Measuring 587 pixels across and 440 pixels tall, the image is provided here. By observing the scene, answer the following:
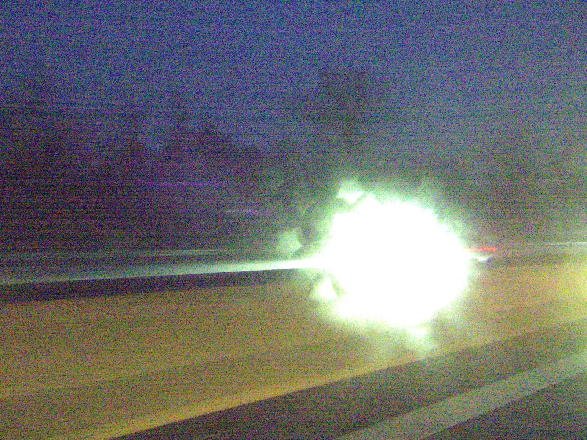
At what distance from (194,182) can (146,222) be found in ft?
38.3

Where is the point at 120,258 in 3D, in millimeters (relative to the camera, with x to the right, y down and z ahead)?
(-10876, 2345, 22815)

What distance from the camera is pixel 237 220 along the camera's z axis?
199 feet

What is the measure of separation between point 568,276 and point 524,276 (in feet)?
4.45

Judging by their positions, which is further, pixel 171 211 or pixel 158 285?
pixel 171 211

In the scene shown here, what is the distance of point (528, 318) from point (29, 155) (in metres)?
55.8

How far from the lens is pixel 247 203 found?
60835 mm

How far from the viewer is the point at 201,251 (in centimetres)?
2171

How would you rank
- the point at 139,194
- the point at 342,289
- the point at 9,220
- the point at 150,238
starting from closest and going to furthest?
the point at 342,289 → the point at 150,238 → the point at 9,220 → the point at 139,194

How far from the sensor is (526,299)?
5.54 m

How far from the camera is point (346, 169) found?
146 ft

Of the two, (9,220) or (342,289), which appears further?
(9,220)

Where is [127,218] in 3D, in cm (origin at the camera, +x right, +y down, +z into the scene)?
(-2639, -22, 5775)

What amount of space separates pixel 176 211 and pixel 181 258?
33.0 metres

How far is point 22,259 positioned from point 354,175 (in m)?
34.5

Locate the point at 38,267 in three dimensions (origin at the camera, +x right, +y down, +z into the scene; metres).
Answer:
(-12.33, 2.21, 17.54)

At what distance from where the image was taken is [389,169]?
45.1 m

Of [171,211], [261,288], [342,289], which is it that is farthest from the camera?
[171,211]

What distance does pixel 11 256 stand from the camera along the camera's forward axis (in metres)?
17.1

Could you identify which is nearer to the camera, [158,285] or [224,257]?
[158,285]

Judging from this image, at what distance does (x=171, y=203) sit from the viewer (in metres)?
52.9

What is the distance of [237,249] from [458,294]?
18995 millimetres

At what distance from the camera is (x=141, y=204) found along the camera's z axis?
191ft
